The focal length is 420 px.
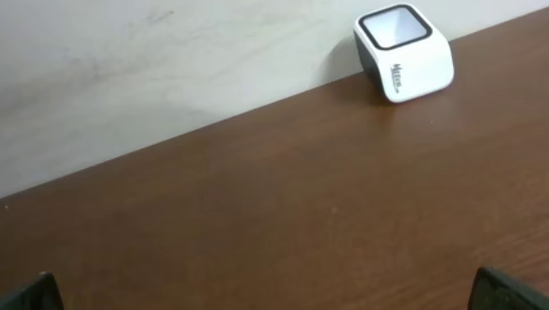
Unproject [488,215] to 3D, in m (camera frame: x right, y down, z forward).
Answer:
(0.170, 0.048, 0.332)

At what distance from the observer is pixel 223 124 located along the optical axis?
2.058ft

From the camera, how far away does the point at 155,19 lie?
0.557 metres

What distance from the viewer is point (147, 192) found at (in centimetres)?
51.8

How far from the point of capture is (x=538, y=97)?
45.0 cm

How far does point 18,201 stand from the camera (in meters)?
0.603

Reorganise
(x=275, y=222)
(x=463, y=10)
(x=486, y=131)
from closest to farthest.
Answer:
1. (x=275, y=222)
2. (x=486, y=131)
3. (x=463, y=10)

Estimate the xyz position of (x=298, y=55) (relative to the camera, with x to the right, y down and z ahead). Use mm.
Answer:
(36, -148, 617)

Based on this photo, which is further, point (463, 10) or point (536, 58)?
point (463, 10)

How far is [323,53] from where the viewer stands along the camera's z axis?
0.621 m

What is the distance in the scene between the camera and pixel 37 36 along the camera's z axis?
21.35 inches

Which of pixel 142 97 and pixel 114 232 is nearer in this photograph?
pixel 114 232

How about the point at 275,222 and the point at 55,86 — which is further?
the point at 55,86

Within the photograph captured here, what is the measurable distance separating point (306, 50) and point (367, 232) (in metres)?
0.343

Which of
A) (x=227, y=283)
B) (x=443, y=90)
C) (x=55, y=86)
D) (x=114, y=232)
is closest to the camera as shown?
(x=227, y=283)

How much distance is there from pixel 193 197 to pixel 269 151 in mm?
109

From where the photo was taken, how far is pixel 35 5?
1.721 ft

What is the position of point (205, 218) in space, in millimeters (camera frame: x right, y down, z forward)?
(-73, 66, 438)

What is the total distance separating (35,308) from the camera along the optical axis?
8.8 cm

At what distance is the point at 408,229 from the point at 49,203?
480 mm

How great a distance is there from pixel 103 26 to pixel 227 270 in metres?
0.382

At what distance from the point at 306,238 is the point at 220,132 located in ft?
0.923

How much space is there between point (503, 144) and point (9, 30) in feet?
1.982
